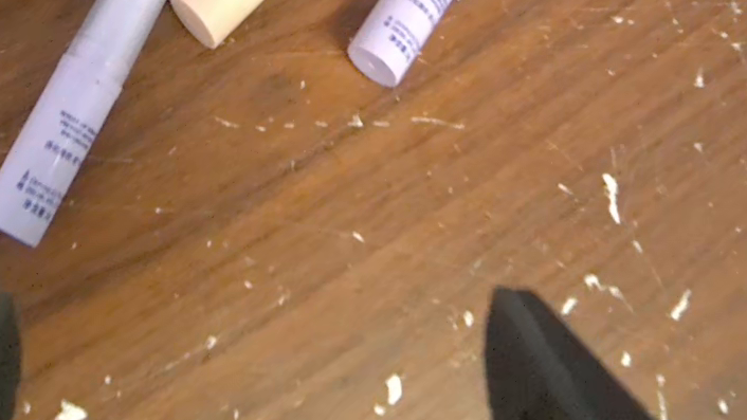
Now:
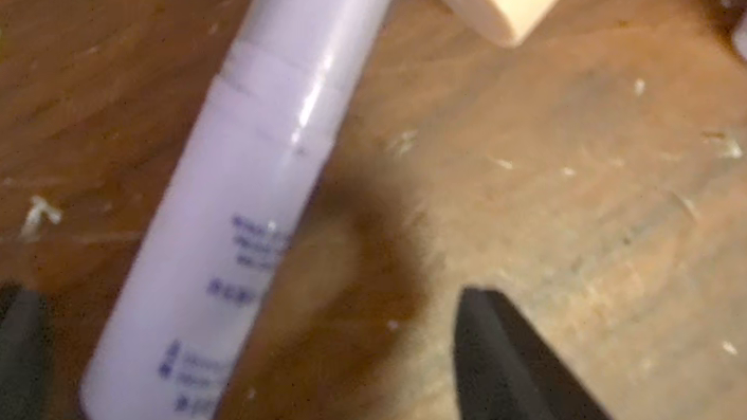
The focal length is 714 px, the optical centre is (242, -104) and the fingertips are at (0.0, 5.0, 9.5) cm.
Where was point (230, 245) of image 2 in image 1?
[58, 125]
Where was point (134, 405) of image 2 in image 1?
[3, 203]
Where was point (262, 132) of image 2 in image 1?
[82, 73]
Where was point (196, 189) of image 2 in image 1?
[46, 103]
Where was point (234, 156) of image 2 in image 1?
[67, 84]
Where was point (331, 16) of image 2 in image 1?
[123, 23]
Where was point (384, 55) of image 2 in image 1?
[158, 56]
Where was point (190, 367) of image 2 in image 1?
[34, 185]
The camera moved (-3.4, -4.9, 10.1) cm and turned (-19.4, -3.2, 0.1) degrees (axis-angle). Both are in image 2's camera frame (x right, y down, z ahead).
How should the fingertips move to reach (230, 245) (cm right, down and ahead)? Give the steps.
Match in image 1: (58, 125)
Lens distortion: small
Corrected for the turn = (58, 125) rotated by (19.4, 3.2, -0.1) degrees = (108, -125)
Parallax in y = -125 - 245 = -370 px
Pixels from centre = -125 - (-104) = -21 px
Depth = (focal length * move down - pixels from centre * move ahead) / parallax = (714 * (-4.9) - (-21) * 10.1) / (-370) = (-3498.6 - (-212.1)) / (-370) = -3286.5 / (-370) = 8.9 cm
Right of the camera ≈ -0.2 cm
Down from the camera ≈ 4.0 cm
From the fingertips = (right, down, depth) - fingertips = (-0.2, 4.0, 8.9) - (0.0, 5.0, 9.5) = (-0.2, -1.0, -0.6) cm
Is that point where the fingertips would close? maybe
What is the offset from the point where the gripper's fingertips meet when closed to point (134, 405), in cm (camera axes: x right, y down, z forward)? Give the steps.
Match in image 1: (3, 203)
Lens distortion: small
Corrected for the turn = (3, 203) rotated by (19.4, 3.2, -0.1) degrees = (64, -58)
Parallax in y = -58 - 405 = -463 px
Pixels from centre = -58 - (-104) = 46 px
Depth = (focal length * move down - pixels from centre * move ahead) / parallax = (714 * (-4.9) - 46 * 10.1) / (-463) = (-3498.6 - 464.6) / (-463) = -3963.2 / (-463) = 8.6 cm
Right of the camera ≈ -1.3 cm
Down from the camera ≈ 5.7 cm
From the fingertips = (right, down, depth) - fingertips = (-1.3, 5.7, 8.6) - (0.0, 5.0, 9.5) = (-1.3, 0.7, -0.9) cm
Is that point where the fingertips would close? yes
